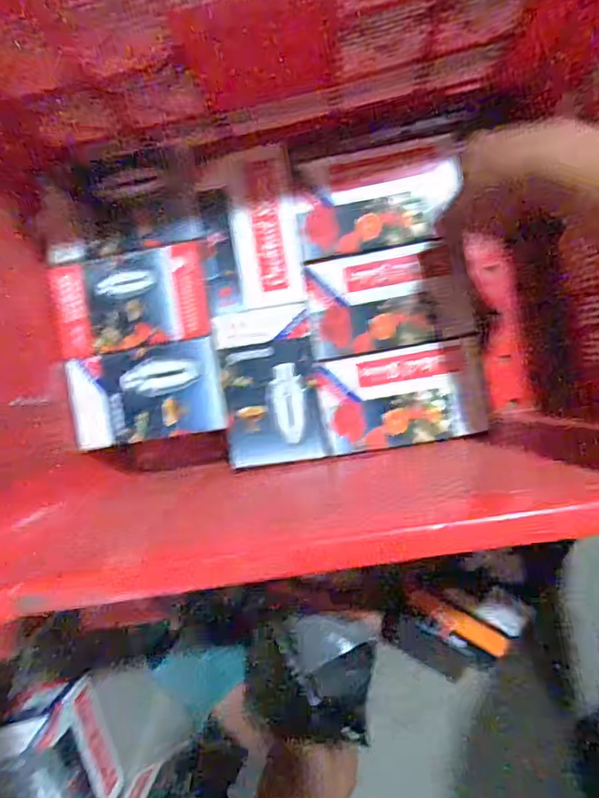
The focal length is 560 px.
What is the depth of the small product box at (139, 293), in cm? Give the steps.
Edge pixels: (55, 313), (206, 287)
Actual span ~ 13.9 cm
Span in pixels = sqrt((206 - 55)**2 + (313 - 287)**2) = 153 px
Distance = focal length * actual span / span in pixels = 560 * 13.9 / 153 = 50.9 cm
